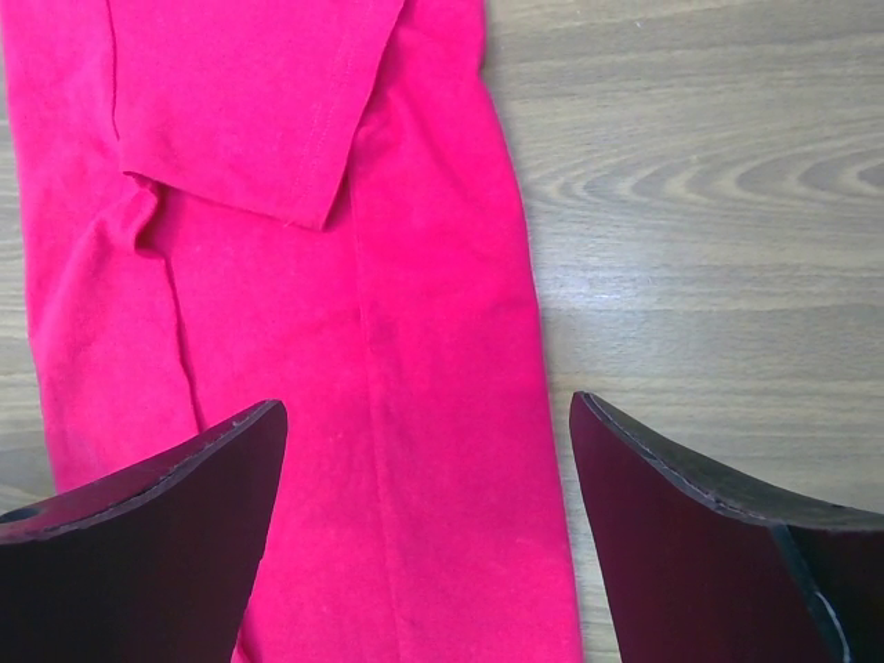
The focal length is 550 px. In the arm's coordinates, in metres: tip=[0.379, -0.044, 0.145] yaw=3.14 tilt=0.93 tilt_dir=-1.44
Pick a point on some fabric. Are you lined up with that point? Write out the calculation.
Fabric: at (271, 207)
Going straight down, the gripper lands at: (477, 386)
Gap right in the picture ≈ -0.101 m
Gap up in the picture ≈ 0.090 m
Picture right, in the arm's axes = (cos(yaw), sin(yaw)) = (cos(3.14), sin(3.14)) = (-1.000, 0.002)
Picture up, in the arm's axes = (-sin(yaw), cos(yaw)) = (-0.002, -1.000)
Move = gap right × picture right + gap up × picture up = -0.101 × (-1.000, 0.002) + 0.090 × (-0.002, -1.000) = (0.101, -0.090) m
New position = tip + move = (0.379, -0.044) + (0.101, -0.090) = (0.480, -0.134) m
Length of the move = √(0.101² + (-0.090)²) = 0.135 m
Lined up (within 0.02 m)? 0.135 ≥ 0.02, so no
